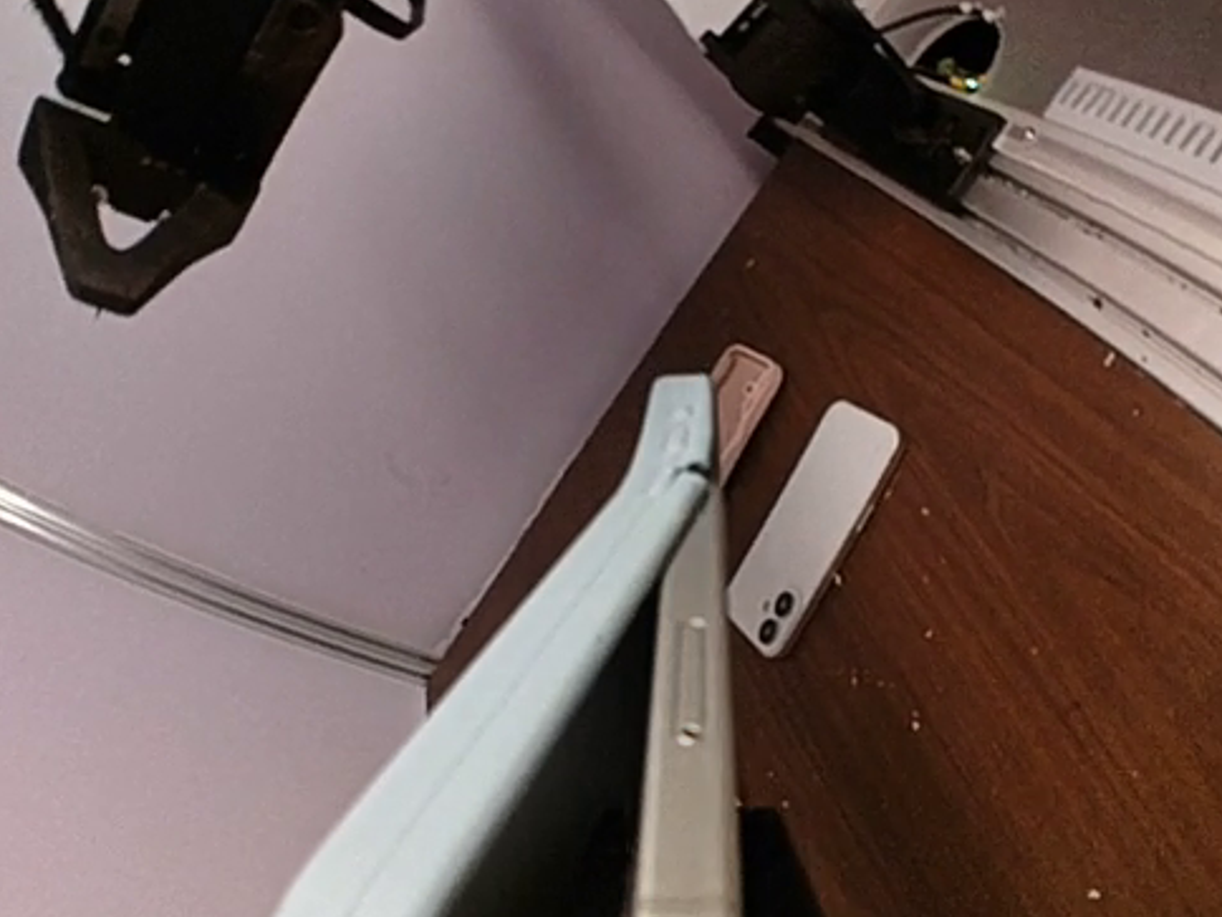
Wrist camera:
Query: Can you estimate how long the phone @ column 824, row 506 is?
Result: It's about 15 cm long.
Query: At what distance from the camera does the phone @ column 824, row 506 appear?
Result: Its depth is about 47 cm.
